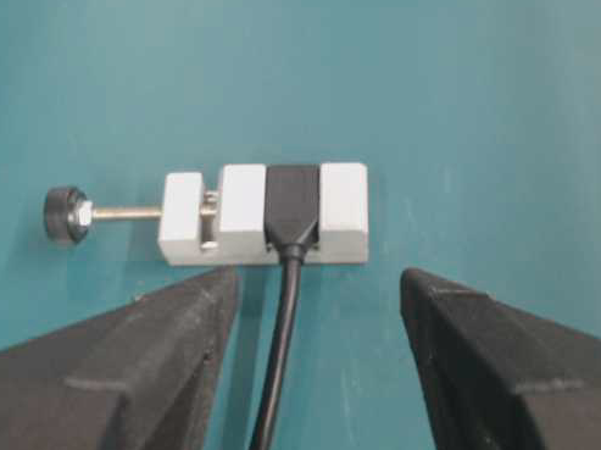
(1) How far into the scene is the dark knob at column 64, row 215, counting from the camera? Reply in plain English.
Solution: The dark knob at column 64, row 215 has a depth from the camera of 23.1 centimetres.
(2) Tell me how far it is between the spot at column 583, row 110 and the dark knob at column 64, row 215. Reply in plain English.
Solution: The spot at column 583, row 110 and the dark knob at column 64, row 215 are 17.6 centimetres apart.
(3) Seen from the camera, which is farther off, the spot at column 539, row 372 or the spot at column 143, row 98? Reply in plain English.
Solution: Of the pair the spot at column 539, row 372 and the spot at column 143, row 98, the one farther out is the spot at column 143, row 98.
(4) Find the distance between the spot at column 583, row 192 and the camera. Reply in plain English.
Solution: The distance between the lens and the spot at column 583, row 192 is 25.1 centimetres.
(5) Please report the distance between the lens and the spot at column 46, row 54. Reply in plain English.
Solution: The spot at column 46, row 54 sits 29.8 centimetres from the camera.
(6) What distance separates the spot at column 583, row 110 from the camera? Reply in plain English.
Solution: The photo places the spot at column 583, row 110 at a depth of 26.8 centimetres.
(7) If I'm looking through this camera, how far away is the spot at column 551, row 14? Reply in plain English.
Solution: In camera coordinates, the spot at column 551, row 14 has a depth of 29.4 centimetres.
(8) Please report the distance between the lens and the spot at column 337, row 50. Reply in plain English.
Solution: The camera is separated from the spot at column 337, row 50 by 29.0 centimetres.
